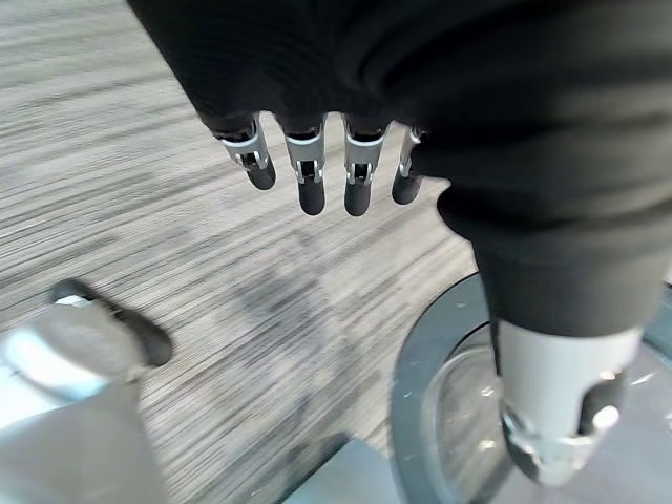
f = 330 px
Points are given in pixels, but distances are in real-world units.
Distance (point [428, 263], point [86, 183]) ... 71.8 cm
depth diff point [428, 263] - point [95, 66] ... 39.9 cm
distance camera to point [350, 378] ... 72.3 cm
sensor-to-point [158, 81] distance ... 51.1 cm
more remote of point [118, 341] and point [501, 308] ... point [118, 341]
range to point [86, 183] ... 46.7 cm
point [350, 378] to point [501, 308] straight line ... 69.4 cm
